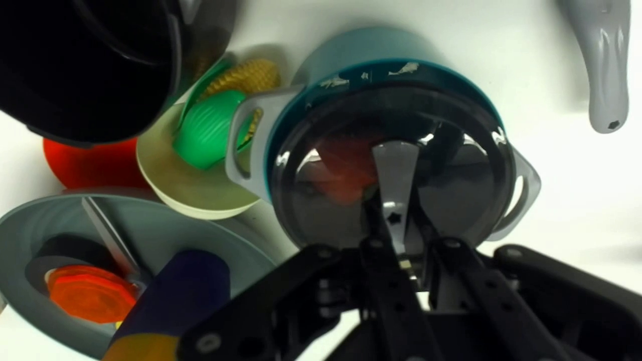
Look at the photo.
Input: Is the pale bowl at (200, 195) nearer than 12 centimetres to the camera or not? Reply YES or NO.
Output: NO.
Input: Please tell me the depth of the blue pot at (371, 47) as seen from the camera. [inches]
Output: Maybe 6.6 inches.
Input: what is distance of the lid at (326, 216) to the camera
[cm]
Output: It's roughly 17.4 centimetres from the lens.
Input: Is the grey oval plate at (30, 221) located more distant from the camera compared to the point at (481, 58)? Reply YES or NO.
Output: YES.
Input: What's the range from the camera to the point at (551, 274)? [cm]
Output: Depth: 10.9 centimetres.
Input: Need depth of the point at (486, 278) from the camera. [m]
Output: Somewhere near 0.101 metres.
